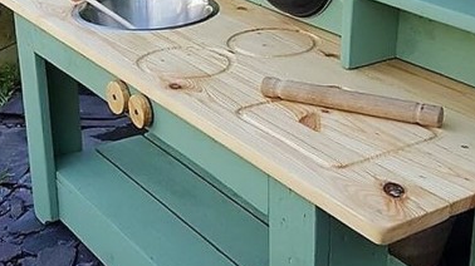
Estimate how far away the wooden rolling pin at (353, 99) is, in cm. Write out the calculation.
Edges: (260, 84), (443, 119)
Real size: about 31.4 cm
Size in the image = sqrt((443 - 260)^2 + (119 - 84)^2) = 186 px
Focal length: about 860 px
Depth = focal length * real size / size in the image = 860 * 31.4 / 186 = 145.2 cm
